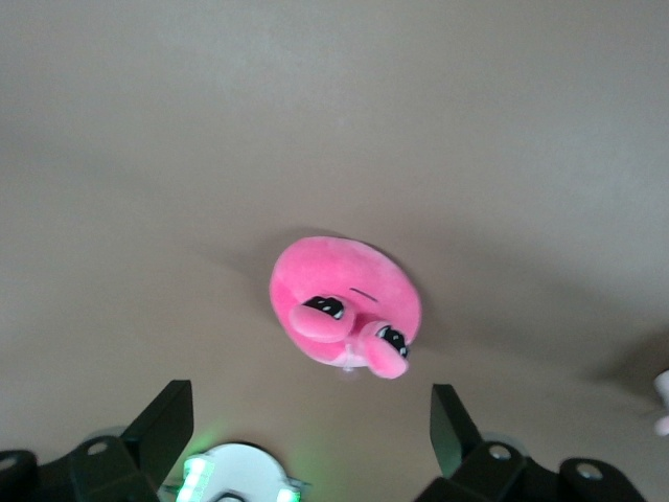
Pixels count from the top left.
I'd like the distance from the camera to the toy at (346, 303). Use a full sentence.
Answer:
In camera coordinates, the toy at (346, 303) has a depth of 409 mm.
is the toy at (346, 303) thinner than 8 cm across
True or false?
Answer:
false
